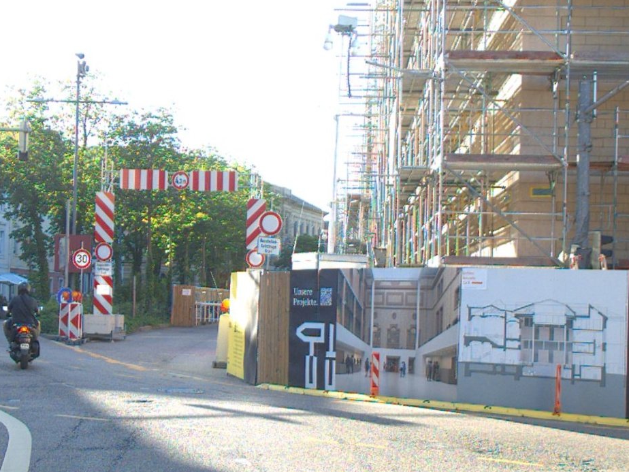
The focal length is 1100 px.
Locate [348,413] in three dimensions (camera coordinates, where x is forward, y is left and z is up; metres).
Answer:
(14.69, -0.46, -2.27)

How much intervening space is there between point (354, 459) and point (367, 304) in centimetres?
736

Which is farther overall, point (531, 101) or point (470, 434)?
point (531, 101)

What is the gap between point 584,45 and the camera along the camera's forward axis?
2490cm

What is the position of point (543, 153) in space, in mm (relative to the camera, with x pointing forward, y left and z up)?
(22860, -4634, 1585)

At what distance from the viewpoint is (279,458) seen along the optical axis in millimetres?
10738

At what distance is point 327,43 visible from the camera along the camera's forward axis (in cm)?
1965

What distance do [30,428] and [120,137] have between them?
40663 mm

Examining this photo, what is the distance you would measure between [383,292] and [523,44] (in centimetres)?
927

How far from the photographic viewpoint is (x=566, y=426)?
46.5 ft

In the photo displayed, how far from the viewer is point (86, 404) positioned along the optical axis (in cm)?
1543

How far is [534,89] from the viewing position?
2480 centimetres

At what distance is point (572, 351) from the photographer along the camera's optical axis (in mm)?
15869

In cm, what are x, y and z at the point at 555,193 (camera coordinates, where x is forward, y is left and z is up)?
(2399, -513, 86)

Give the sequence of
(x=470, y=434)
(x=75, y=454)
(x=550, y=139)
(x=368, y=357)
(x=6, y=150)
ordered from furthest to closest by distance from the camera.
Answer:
(x=6, y=150) > (x=550, y=139) > (x=368, y=357) > (x=470, y=434) > (x=75, y=454)

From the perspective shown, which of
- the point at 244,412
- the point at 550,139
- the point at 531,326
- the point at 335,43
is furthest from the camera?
the point at 550,139

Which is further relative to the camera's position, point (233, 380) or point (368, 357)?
point (233, 380)

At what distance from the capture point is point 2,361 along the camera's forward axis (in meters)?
22.9

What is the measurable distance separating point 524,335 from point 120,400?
19.7ft

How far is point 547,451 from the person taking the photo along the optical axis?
11951 millimetres

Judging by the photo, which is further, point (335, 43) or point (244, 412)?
point (335, 43)

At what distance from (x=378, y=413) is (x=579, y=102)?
10.7m

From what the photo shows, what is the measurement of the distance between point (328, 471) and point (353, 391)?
25.5 ft
